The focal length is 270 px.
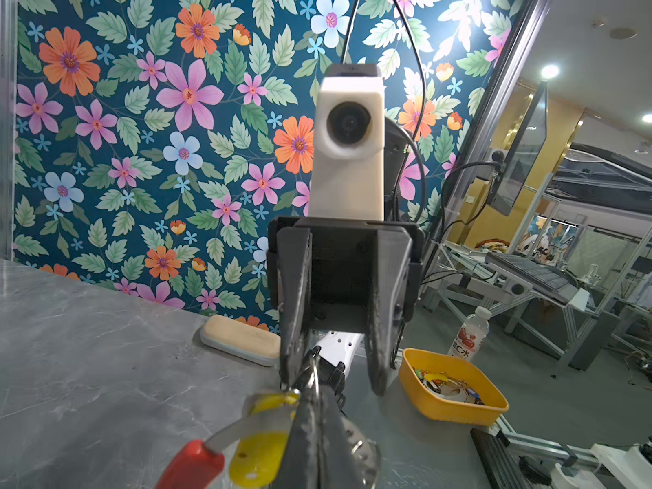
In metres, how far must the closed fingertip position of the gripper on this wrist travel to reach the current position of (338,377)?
0.346

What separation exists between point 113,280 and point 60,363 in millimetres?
303

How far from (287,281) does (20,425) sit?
48.5 centimetres

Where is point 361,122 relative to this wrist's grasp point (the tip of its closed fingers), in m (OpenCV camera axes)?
(0.020, -0.109, 0.044)

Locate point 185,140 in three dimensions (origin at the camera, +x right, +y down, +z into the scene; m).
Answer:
(-0.326, -0.225, 0.625)

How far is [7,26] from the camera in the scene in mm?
532

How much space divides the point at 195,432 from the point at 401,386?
466 mm

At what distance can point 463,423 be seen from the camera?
0.629 m

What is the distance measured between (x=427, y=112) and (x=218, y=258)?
0.609 metres

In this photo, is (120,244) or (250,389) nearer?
(250,389)

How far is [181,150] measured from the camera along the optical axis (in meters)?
0.631

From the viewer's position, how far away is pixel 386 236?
0.160 m

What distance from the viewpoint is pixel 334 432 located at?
7.1cm

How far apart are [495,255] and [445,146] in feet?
0.864

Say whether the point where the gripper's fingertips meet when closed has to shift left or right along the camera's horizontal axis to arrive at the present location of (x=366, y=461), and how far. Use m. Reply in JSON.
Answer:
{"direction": "right", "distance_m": 0.024}

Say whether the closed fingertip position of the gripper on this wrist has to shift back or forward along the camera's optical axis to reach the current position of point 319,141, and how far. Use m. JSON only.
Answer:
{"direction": "forward", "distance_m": 0.053}

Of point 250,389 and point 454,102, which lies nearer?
point 250,389

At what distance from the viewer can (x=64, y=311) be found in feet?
1.744

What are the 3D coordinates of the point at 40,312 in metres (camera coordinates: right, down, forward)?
(-0.550, 0.122, 0.509)

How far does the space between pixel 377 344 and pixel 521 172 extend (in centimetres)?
67.9

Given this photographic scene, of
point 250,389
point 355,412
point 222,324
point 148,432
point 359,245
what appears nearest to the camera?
point 359,245

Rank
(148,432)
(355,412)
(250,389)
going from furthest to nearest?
(355,412)
(250,389)
(148,432)

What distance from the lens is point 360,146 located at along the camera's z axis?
0.475 feet

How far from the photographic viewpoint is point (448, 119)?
64.1cm

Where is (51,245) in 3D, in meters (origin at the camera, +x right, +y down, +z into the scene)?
(-0.687, 0.003, 0.665)

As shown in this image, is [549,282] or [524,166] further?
[524,166]

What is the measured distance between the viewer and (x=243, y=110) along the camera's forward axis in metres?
0.614
